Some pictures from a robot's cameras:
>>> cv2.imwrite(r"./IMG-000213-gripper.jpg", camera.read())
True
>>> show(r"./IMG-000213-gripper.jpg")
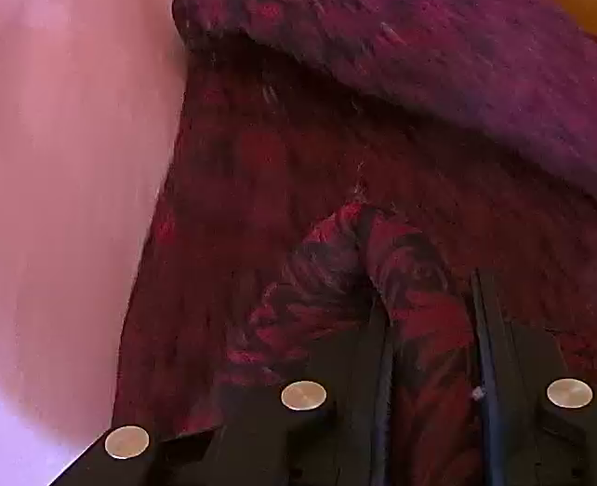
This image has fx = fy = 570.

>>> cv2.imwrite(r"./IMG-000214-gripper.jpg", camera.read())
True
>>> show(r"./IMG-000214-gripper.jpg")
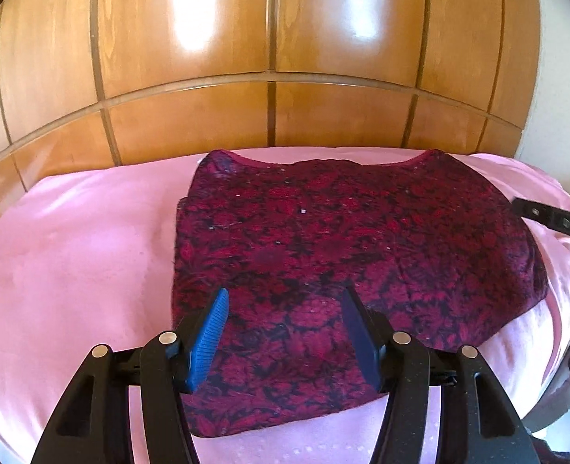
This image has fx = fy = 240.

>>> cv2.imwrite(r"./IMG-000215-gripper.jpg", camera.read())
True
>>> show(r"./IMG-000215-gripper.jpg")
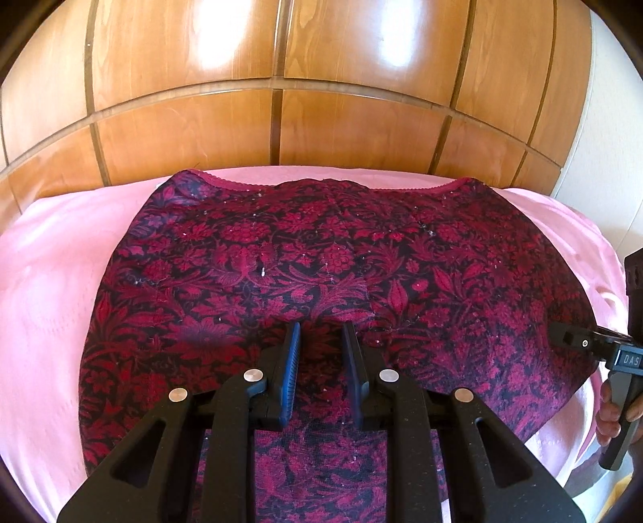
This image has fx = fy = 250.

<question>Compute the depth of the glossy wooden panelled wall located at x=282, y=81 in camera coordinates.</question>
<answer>34.0 centimeters</answer>
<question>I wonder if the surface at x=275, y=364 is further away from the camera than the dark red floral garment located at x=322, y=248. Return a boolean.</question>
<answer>false</answer>
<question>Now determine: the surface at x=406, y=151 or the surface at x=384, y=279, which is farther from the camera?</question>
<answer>the surface at x=406, y=151</answer>
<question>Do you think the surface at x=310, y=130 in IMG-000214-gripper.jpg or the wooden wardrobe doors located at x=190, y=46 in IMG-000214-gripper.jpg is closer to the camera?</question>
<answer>the wooden wardrobe doors located at x=190, y=46 in IMG-000214-gripper.jpg</answer>
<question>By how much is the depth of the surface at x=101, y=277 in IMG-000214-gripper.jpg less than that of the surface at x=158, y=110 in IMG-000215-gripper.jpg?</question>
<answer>9.8 centimeters</answer>
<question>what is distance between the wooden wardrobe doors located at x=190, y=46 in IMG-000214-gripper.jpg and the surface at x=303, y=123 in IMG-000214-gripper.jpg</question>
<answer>30.7 centimeters</answer>
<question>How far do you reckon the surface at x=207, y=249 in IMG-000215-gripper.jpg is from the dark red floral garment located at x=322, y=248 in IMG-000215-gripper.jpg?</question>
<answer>7.5 centimeters</answer>
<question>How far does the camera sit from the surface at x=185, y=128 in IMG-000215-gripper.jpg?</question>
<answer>34.8 centimeters</answer>
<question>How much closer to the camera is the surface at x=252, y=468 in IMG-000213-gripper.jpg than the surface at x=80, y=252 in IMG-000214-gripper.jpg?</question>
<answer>15.2 centimeters</answer>
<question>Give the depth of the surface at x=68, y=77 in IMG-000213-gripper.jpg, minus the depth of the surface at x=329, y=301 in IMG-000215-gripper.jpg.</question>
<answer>3.5 centimeters</answer>
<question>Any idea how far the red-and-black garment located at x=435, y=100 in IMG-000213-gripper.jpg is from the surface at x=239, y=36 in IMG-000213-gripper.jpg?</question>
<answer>7.8 centimeters</answer>
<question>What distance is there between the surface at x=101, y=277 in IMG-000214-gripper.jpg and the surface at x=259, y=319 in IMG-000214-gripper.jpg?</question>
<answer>19.8 centimeters</answer>
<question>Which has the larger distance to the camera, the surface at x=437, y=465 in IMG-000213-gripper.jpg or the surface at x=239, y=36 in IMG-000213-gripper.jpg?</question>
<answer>the surface at x=239, y=36 in IMG-000213-gripper.jpg</answer>
